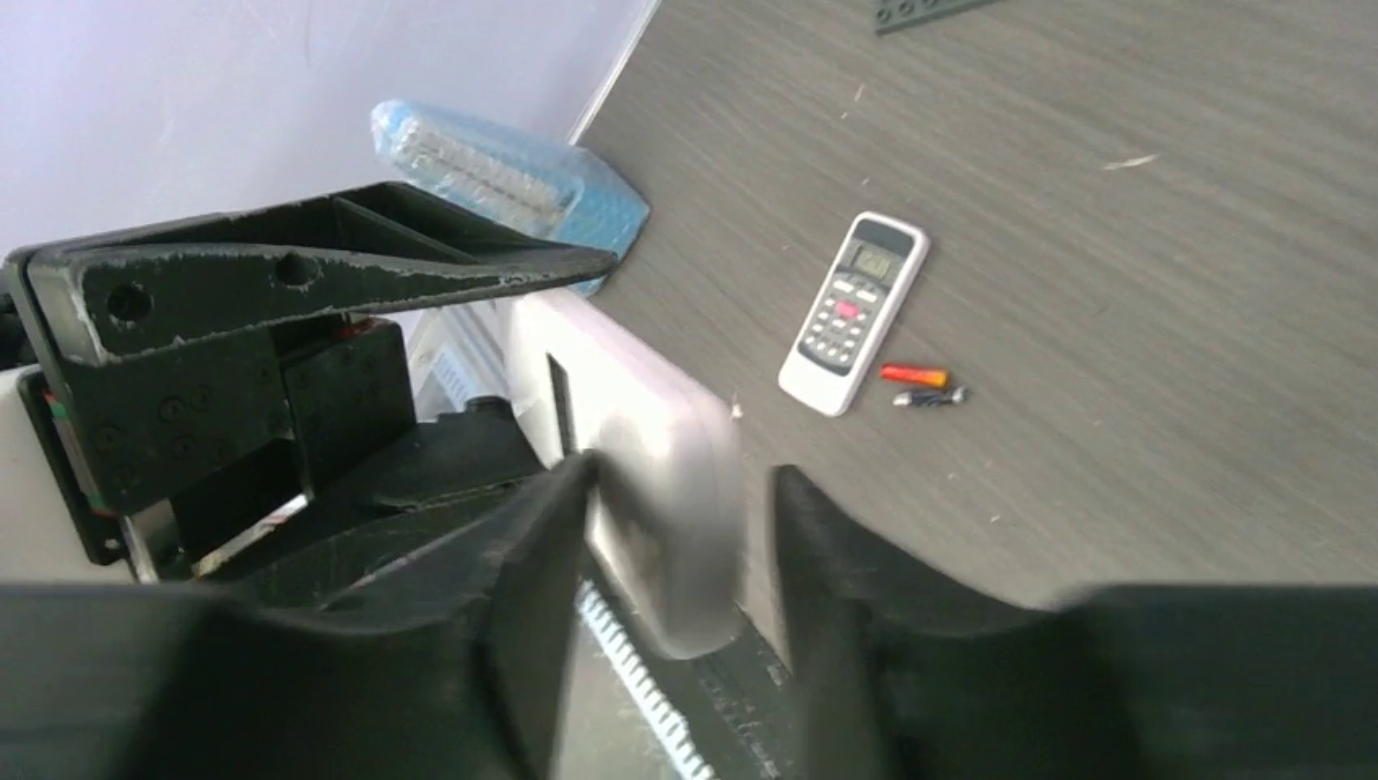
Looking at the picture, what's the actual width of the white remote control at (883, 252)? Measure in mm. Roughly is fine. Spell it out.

Fifty-three millimetres

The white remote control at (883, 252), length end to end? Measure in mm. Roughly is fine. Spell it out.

One hundred thirty-four millimetres

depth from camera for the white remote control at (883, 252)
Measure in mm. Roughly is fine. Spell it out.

Four hundred fifty-five millimetres

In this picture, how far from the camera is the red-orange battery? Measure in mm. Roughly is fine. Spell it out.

Four hundred forty-nine millimetres

